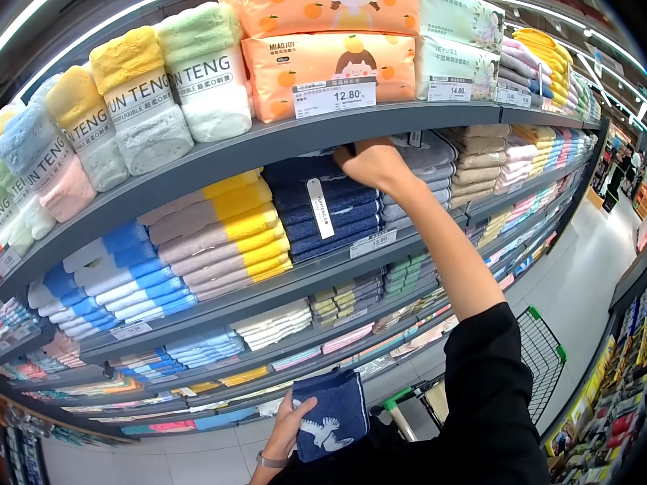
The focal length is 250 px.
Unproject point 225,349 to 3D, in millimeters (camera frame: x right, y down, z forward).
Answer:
(-255, 282, 575)

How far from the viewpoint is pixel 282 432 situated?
36.2 cm

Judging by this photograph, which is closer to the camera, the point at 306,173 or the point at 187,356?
the point at 306,173

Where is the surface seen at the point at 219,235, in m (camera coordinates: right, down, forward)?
(-0.148, -0.010, 0.336)

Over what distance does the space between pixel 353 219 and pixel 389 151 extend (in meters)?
0.166

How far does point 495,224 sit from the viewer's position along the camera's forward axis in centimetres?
72.2

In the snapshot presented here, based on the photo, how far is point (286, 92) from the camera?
229mm

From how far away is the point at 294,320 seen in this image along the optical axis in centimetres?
60.7

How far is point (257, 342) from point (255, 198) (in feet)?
1.410

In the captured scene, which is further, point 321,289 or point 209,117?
point 321,289

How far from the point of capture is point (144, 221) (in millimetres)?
289

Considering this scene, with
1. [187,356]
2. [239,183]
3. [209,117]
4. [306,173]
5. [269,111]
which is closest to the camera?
[209,117]

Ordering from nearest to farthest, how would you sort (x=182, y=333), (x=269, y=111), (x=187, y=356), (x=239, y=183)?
1. (x=269, y=111)
2. (x=239, y=183)
3. (x=182, y=333)
4. (x=187, y=356)

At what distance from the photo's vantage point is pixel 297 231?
0.413 m

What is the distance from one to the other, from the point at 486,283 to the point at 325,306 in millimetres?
399

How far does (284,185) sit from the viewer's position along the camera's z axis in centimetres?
35.6

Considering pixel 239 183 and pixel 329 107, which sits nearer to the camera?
pixel 329 107

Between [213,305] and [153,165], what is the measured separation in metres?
0.300

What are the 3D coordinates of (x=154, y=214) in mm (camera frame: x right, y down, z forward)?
(-234, -42, 287)

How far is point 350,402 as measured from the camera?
1.459 ft

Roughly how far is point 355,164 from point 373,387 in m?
1.525

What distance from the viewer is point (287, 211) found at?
1.251 ft

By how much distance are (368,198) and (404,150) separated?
11.3 centimetres
